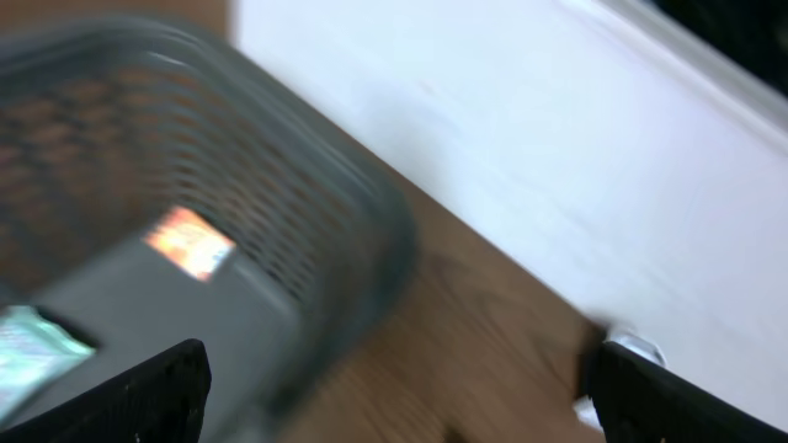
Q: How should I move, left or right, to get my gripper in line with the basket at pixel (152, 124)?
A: Left
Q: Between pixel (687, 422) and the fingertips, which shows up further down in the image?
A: Pixel (687, 422)
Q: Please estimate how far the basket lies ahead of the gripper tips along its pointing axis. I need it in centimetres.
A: 29.2 cm
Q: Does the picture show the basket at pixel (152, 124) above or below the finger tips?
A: Above
